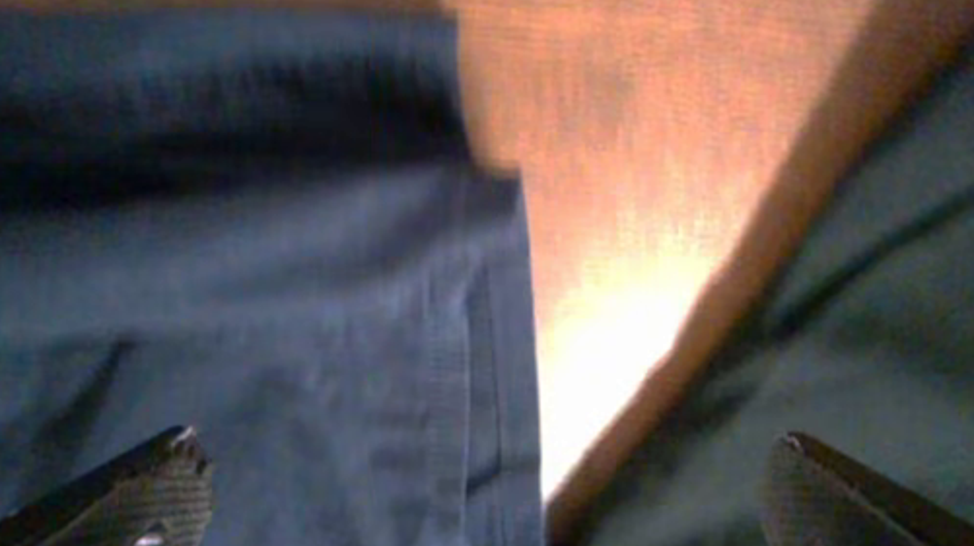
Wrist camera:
The fingertips will meet the navy cloth seen at (201, 234) after a gripper-frame move of 72 mm left, 4 mm up and 72 mm forward.
